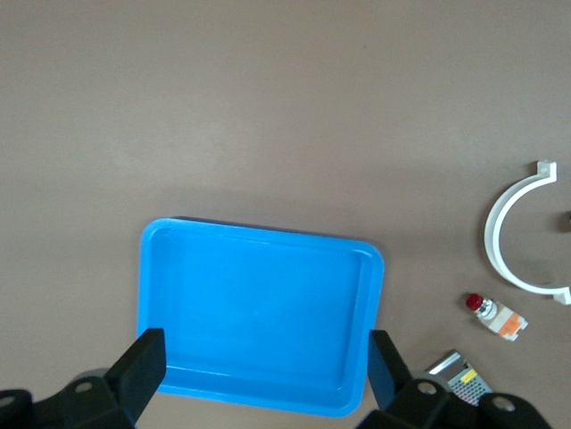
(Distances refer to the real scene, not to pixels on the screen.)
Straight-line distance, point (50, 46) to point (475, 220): 62.7 centimeters.
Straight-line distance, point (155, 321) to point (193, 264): 10.1 centimeters.
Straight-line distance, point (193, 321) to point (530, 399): 52.1 centimeters.
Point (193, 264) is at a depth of 50.1 centimeters.
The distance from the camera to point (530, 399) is 51.8 centimeters.
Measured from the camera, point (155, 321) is 50.6 centimeters away.
